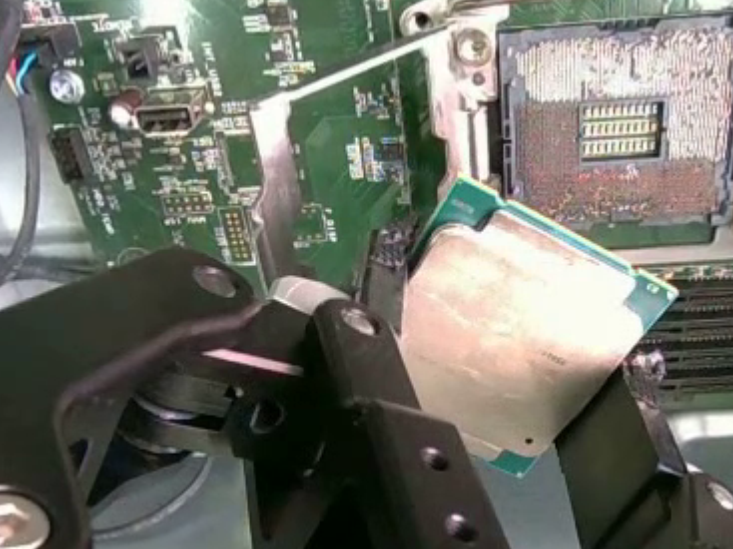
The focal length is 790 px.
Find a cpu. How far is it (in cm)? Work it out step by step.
Pixel: (528, 326)
Opposite edges: (406, 280), (602, 384)
Size in the image = √((602 - 406)² + (384 - 280)²) = 222 px
True size ≈ 4.2 cm
Distance from the camera = focal length · true size / size in the image = 790 · 4.2 / 222 = 14.9 cm
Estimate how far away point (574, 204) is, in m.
0.205
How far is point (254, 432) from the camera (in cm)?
11.4
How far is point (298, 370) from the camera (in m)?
0.113
